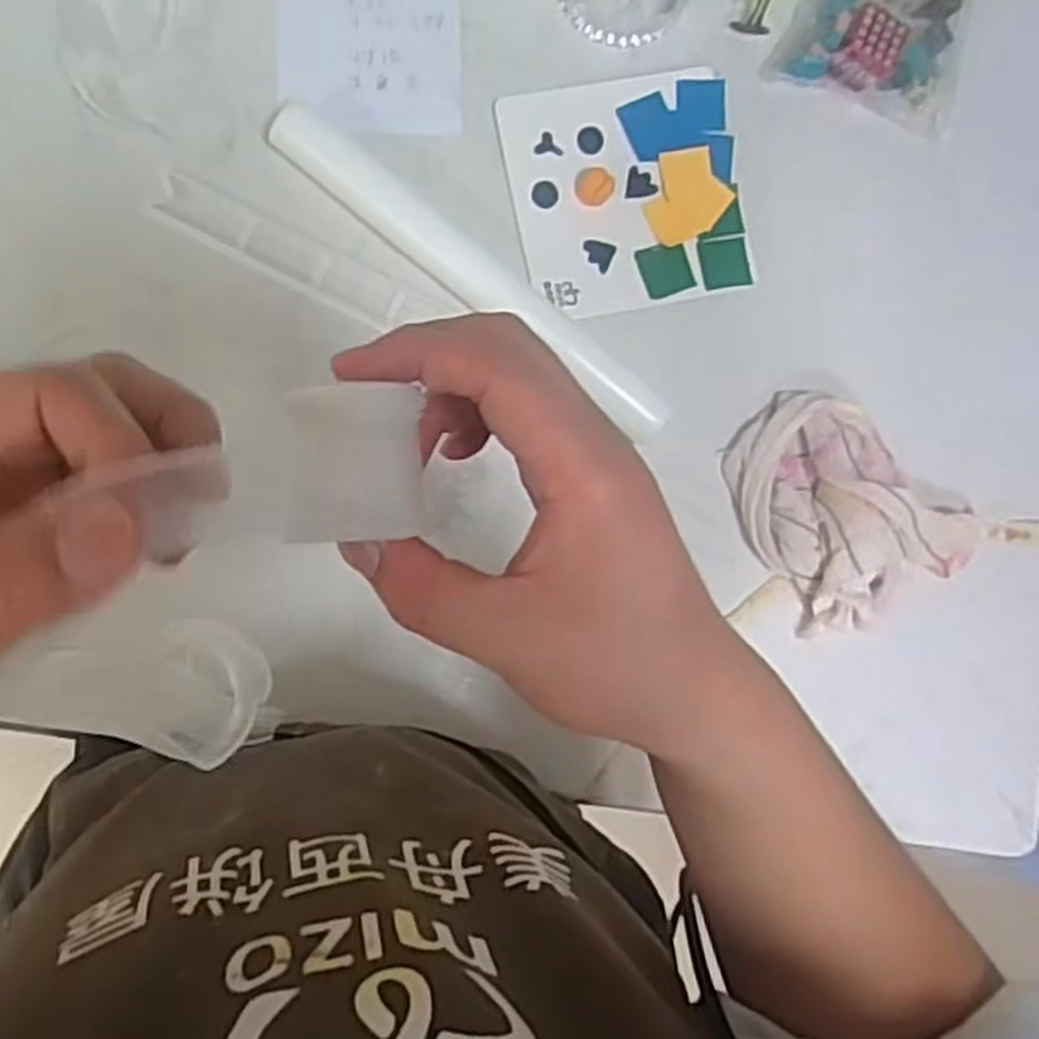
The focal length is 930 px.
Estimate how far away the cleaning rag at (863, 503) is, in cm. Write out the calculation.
Opposite edges: (775, 393), (893, 594)
Real span ~ 16.3 cm
Span in the image = sqrt((893 - 775)**2 + (594 - 393)**2) = 233 px
Distance = focal length * real span / span in the image = 930 * 16.3 / 233 = 65.1 cm
